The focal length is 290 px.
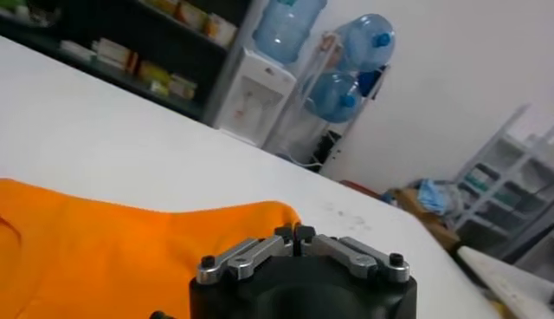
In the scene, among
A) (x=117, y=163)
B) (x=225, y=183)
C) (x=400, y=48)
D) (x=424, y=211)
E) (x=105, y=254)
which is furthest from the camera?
(x=424, y=211)

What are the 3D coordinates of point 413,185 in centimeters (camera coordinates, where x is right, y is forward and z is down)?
(112.5, 238.4, 19.3)

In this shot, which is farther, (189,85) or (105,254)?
(189,85)

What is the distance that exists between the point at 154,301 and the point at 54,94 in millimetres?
372

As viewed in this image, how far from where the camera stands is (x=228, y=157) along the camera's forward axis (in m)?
0.547

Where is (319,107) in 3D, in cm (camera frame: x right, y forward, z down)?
(21.9, 155.7, -29.5)

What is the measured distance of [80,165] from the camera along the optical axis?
33.7 cm

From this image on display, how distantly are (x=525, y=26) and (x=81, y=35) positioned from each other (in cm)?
272.0

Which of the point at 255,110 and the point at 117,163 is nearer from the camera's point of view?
the point at 117,163

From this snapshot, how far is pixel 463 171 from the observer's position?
7.771 feet

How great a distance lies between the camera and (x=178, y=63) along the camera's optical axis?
5.402ft

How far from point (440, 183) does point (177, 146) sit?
8.076 feet

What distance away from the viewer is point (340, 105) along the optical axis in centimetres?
148.0

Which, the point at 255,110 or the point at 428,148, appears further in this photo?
the point at 428,148

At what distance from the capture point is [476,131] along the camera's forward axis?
2216mm

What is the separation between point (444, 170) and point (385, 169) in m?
0.534

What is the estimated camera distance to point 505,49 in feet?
6.305

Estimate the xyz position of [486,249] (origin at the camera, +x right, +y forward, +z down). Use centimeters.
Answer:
(176.3, 239.3, 73.9)

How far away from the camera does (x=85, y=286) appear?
0.225 metres

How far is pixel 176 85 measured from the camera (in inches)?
63.56

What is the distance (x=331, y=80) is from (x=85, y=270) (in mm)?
1506

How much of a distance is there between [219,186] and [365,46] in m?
1.258

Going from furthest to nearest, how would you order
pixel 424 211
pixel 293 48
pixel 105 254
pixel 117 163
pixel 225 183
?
pixel 424 211 > pixel 293 48 > pixel 225 183 > pixel 117 163 > pixel 105 254
